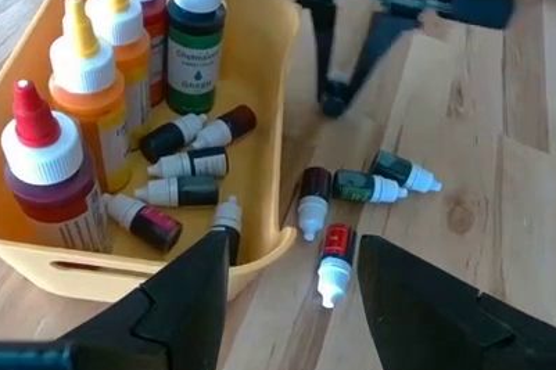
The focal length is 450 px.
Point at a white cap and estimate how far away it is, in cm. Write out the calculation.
Location: (40, 165)
Endpoints: (6, 157), (79, 142)
Apparent span = sqrt((79 - 6)^2 + (157 - 142)^2) = 75 px
True span: about 2.6 cm
Distance from the camera = focal length * true span / apparent span = 450 * 2.6 / 75 = 15.6 cm
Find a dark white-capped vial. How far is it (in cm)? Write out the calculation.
Location: (189, 190)
Endpoints: (135, 191), (218, 191)
Apparent span = 218 - 135 = 83 px
True span: about 5.0 cm
Distance from the camera = focal length * true span / apparent span = 450 * 5.0 / 83 = 27.1 cm
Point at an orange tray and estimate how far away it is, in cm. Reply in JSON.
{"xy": [78, 273], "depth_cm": 18.3}
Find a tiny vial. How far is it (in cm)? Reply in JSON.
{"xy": [235, 124], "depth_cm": 29.9}
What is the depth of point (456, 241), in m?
0.296
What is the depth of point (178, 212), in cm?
27.0
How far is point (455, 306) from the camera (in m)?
0.070
